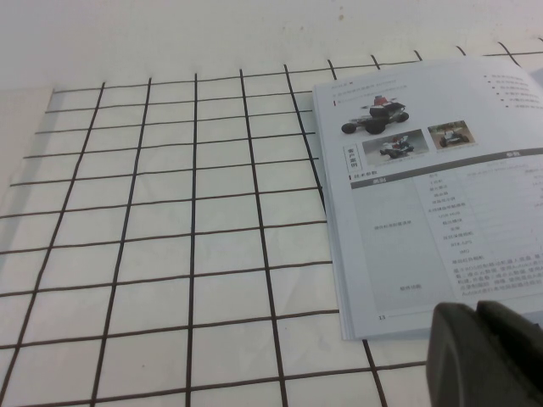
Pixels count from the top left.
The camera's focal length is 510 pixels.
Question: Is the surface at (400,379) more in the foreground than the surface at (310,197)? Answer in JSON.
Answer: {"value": true}

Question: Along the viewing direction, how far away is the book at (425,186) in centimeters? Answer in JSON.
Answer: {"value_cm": 36.1}

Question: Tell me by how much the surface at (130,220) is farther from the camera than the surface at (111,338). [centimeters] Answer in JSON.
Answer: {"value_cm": 7.9}

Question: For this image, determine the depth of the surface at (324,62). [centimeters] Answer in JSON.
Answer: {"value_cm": 56.1}

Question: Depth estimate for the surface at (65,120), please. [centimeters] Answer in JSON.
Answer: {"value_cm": 49.1}

